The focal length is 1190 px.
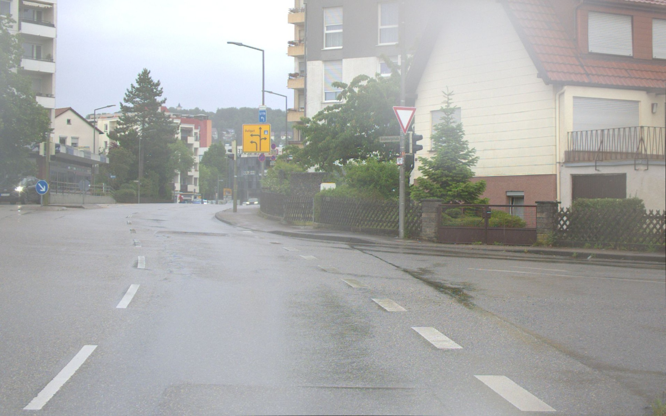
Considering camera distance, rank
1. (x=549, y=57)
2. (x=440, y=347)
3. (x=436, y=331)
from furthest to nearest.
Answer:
(x=549, y=57) → (x=436, y=331) → (x=440, y=347)

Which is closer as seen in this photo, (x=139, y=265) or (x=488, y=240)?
(x=139, y=265)

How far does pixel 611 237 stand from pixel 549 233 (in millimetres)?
1467

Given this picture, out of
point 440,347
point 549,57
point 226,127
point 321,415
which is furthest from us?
point 226,127

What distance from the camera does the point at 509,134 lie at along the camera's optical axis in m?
34.9

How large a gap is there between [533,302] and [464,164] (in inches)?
664

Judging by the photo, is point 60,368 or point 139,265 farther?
point 139,265

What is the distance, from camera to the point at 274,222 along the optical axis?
130 feet

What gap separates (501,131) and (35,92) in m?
47.2

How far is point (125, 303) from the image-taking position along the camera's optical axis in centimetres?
1443

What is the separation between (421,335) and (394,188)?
80.1ft

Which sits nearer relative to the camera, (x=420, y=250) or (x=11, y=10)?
(x=420, y=250)

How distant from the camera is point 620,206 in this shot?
95.1 feet

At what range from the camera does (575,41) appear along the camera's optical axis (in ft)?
111

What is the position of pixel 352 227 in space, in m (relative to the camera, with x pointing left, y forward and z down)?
(-0.63, 34.06, 0.68)

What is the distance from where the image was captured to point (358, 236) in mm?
31395

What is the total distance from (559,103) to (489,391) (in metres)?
24.7

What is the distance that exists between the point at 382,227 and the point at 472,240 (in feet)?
11.6

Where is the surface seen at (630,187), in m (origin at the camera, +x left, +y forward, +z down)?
(-7.77, 30.83, -0.42)

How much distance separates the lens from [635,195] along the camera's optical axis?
30.4 metres

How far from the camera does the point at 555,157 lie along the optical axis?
108ft

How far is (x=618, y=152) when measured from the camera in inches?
1303

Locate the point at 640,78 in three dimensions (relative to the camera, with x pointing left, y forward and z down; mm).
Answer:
(-8771, 33686, -3516)
